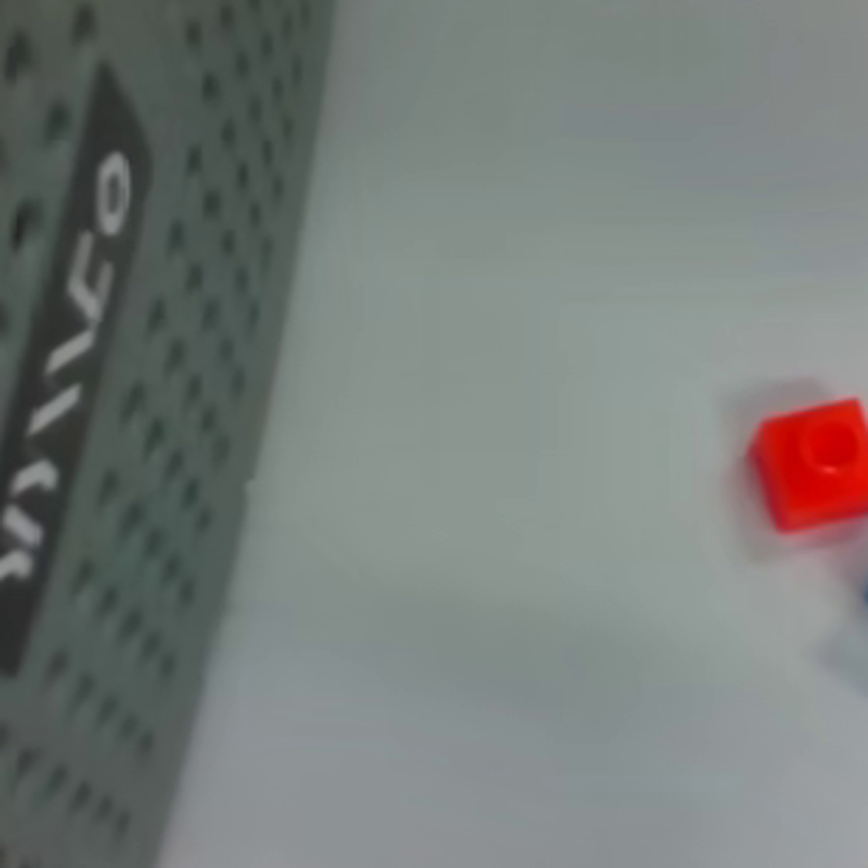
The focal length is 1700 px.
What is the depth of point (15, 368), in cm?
15.2
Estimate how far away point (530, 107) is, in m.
0.28
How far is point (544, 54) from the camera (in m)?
0.29
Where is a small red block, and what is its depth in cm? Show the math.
Location: (821, 469)
Edges: (803, 414), (836, 518)
Size in pixels = sqrt((836 - 803)^2 + (518 - 414)^2) = 109 px
Real size ≈ 1.6 cm
Distance = focal length * real size / size in pixels = 1700 * 1.6 / 109 = 25.0 cm
